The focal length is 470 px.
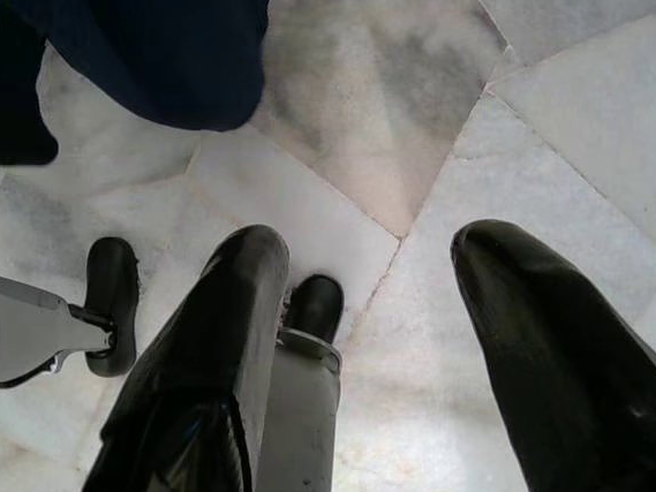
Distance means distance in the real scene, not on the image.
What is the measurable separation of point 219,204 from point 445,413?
41.6 cm

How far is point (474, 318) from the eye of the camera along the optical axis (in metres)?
0.097

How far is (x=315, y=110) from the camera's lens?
0.606m

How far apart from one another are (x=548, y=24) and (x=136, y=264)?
627 millimetres

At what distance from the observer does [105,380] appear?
645 millimetres

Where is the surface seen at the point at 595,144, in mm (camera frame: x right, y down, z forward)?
(343, -130, 601)

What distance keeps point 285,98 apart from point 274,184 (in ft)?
0.375

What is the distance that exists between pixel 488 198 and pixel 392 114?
0.167 meters

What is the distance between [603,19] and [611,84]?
0.270 ft

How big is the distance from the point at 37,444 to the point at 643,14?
1003 millimetres

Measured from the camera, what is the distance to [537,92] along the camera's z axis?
0.598m

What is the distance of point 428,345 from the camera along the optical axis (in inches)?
24.65

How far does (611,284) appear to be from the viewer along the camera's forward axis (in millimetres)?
614

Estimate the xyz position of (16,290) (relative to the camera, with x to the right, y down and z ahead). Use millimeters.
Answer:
(-261, 38, 376)

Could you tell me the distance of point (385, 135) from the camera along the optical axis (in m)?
0.608

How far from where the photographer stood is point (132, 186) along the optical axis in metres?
0.619

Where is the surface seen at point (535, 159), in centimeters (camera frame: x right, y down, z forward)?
(26.8, -11.2, 60.5)

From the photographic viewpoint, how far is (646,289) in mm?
613
